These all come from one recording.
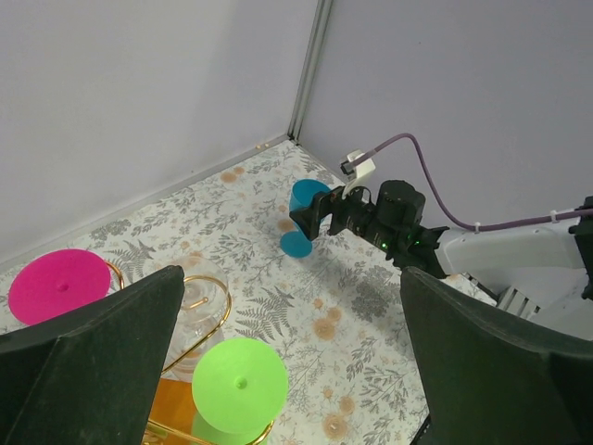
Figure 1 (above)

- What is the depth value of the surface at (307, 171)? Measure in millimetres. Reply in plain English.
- It's roughly 1006 millimetres from the lens.
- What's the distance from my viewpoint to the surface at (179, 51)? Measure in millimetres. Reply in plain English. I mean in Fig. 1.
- 662 millimetres, roughly.
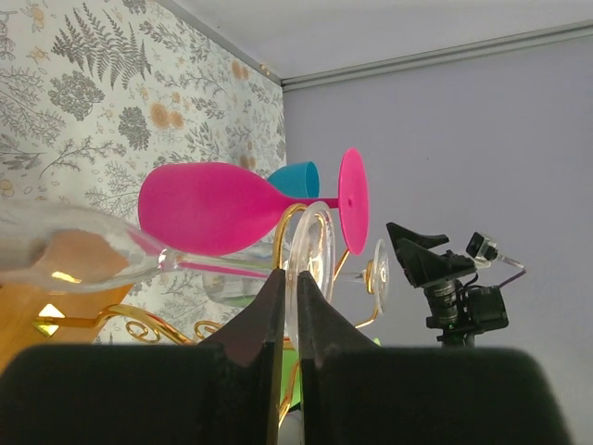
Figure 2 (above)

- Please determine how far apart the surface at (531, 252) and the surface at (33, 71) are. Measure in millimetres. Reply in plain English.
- Roughly 1022 millimetres.
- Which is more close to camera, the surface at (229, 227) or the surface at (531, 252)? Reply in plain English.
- The surface at (229, 227) is in front.
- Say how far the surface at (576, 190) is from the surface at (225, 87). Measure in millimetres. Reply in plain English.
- About 836 millimetres.
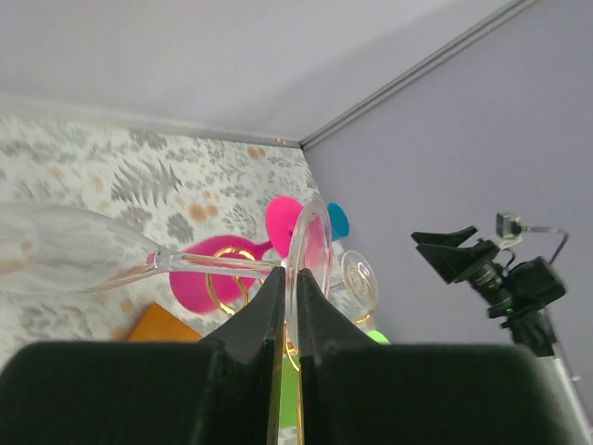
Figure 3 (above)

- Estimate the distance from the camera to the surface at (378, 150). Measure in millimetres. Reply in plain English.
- That's 1092 millimetres.
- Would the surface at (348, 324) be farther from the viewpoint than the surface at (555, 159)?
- No
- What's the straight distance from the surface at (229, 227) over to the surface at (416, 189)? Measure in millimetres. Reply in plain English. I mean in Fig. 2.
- Looks like 793 millimetres.
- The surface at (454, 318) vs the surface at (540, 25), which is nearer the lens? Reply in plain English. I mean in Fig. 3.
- Should be the surface at (540, 25).
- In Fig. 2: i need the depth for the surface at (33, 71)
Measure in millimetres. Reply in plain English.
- Maybe 387 millimetres.
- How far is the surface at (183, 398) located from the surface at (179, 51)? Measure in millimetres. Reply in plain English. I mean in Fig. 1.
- About 603 millimetres, straight-line.
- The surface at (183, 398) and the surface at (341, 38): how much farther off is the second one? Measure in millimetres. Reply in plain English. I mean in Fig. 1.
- The surface at (341, 38) sits 317 millimetres further back.
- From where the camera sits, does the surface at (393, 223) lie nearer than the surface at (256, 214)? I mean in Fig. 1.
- Yes
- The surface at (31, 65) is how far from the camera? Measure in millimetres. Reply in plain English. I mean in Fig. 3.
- Approximately 497 millimetres.
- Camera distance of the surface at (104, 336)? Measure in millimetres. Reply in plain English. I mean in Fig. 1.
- It's 89 millimetres away.
